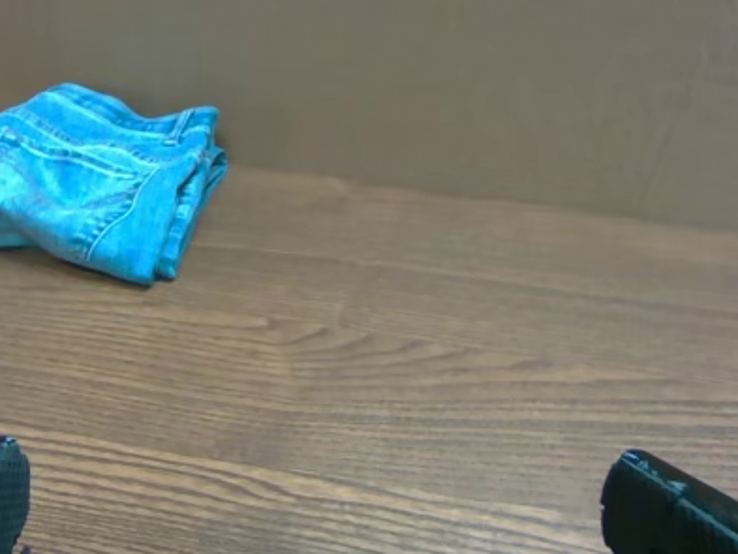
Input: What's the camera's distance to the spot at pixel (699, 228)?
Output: 60.8 cm.
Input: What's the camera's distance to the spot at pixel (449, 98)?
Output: 56.3 cm.
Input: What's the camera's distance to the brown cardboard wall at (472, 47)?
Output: 53.6 cm.
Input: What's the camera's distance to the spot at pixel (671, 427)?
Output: 36.4 cm.
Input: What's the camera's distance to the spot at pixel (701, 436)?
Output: 36.0 cm.
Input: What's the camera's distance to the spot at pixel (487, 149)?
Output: 58.7 cm.
